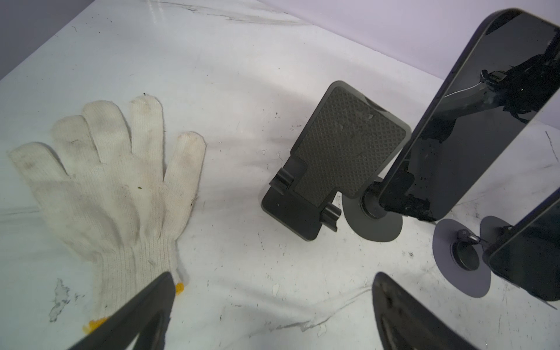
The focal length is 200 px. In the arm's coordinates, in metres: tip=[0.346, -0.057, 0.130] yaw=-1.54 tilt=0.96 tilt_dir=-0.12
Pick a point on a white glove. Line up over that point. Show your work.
White glove: pixel (117, 212)
Going straight down, the gripper lands at: (252, 282)
Gap right in the image ≈ -0.128 m
Gap up in the image ≈ 0.054 m
Image right, in the arm's axes = (cos(yaw), sin(yaw)) = (cos(-1.54), sin(-1.54)) = (0.031, -1.000)
Image up, in the arm's axes = (-sin(yaw), cos(yaw)) = (1.000, 0.031)
Move = gap right * image right + gap up * image up = -0.128 * (0.031, -1.000) + 0.054 * (1.000, 0.031) = (0.050, 0.130) m
Target = tip + move = (0.346, -0.057) + (0.050, 0.130) = (0.396, 0.073) m
Distance to move = sqrt(0.050^2 + 0.130^2) = 0.139 m
Lined up before moving (within 0.02 m)? 0.139 >= 0.02, so no
